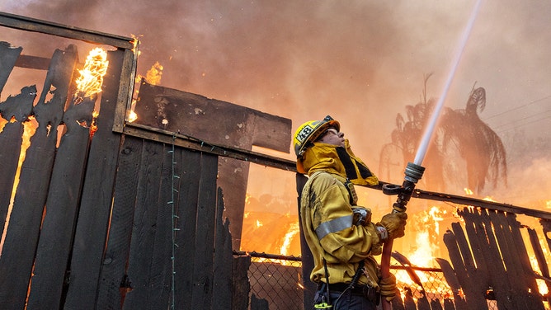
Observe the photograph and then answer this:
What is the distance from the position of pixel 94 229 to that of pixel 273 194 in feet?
177

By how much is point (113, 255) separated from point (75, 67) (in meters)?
2.06

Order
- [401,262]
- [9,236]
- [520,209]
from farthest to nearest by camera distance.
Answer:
[520,209] > [401,262] > [9,236]

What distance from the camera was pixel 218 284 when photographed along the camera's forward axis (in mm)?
3330

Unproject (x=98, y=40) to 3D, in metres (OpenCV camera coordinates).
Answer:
(-1.96, -1.26, 3.74)

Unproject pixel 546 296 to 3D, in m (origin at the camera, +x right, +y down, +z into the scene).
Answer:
(4.23, 2.21, 5.28)

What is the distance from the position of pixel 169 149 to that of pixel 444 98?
308cm

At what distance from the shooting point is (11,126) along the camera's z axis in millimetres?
3164

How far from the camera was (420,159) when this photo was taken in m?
3.20

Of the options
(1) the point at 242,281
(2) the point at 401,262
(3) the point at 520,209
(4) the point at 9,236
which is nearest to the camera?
(4) the point at 9,236

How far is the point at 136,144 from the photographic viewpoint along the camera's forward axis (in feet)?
11.6

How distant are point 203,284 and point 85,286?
1.01 metres

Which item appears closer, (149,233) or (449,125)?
(149,233)

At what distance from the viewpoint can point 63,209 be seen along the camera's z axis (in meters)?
3.05

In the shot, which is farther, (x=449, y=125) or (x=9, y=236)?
(x=449, y=125)

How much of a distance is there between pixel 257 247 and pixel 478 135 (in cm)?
2025

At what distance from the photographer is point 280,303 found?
8570mm

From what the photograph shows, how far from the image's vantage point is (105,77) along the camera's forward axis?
3.67 meters

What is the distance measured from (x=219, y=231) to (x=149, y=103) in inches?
254

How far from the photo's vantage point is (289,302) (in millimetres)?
8383

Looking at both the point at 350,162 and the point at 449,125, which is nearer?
the point at 350,162

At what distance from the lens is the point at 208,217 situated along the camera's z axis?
3539 millimetres

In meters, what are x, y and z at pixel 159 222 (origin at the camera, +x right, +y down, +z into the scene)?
(-1.14, 0.66, 3.32)
